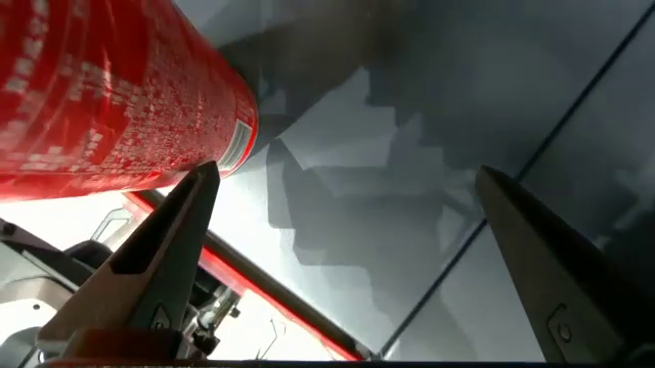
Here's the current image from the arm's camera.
[request] What's the depth of the spot at pixel 67,265 in this frame?
(a) 50.3 centimeters
(b) 76.4 centimeters
(c) 33.1 centimeters
(d) 21.8 centimeters
[reply] (c) 33.1 centimeters
[request] What's the depth of the spot at pixel 357,51 in this frame?
(a) 29.0 centimeters
(b) 19.2 centimeters
[reply] (b) 19.2 centimeters
[request] What's the depth of the spot at pixel 313,164 in this frame?
(a) 27.9 centimeters
(b) 13.3 centimeters
(c) 40.4 centimeters
(d) 19.3 centimeters
[reply] (d) 19.3 centimeters
[request] What's the depth of the spot at pixel 464,143 in this frame?
(a) 74.7 centimeters
(b) 19.6 centimeters
(c) 38.3 centimeters
[reply] (b) 19.6 centimeters
[request] What's the depth of the spot at pixel 205,113 in this frame?
(a) 11.2 centimeters
(b) 7.3 centimeters
(c) 4.8 centimeters
(d) 3.1 centimeters
[reply] (a) 11.2 centimeters
[request] What's the depth of the spot at pixel 592,97 in this frame?
(a) 20.0 centimeters
(b) 10.0 centimeters
(c) 40.0 centimeters
[reply] (a) 20.0 centimeters
[request] If you measured straight from the spot at pixel 592,97 to the spot at pixel 67,265 with a ruler, what would you get?
(a) 23.6 centimeters
(b) 45.9 centimeters
(c) 89.3 centimeters
(d) 173.7 centimeters
[reply] (b) 45.9 centimeters
